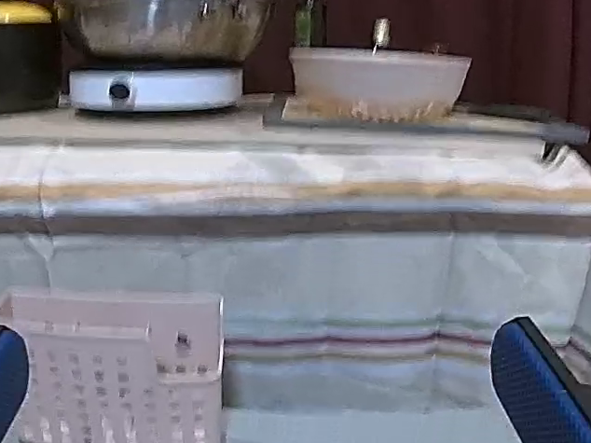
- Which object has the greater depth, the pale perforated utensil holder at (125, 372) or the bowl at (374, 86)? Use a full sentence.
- Looking at the pale perforated utensil holder at (125, 372) and the bowl at (374, 86), the one further back is the bowl.
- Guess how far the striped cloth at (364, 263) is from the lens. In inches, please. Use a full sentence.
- The depth of the striped cloth at (364, 263) is 23.2 inches.
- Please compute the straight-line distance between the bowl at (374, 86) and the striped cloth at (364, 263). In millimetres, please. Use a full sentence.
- The bowl at (374, 86) and the striped cloth at (364, 263) sit about 201 millimetres from each other.
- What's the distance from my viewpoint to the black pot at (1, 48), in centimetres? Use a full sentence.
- The camera sees the black pot at (1, 48) at a depth of 76.5 centimetres.
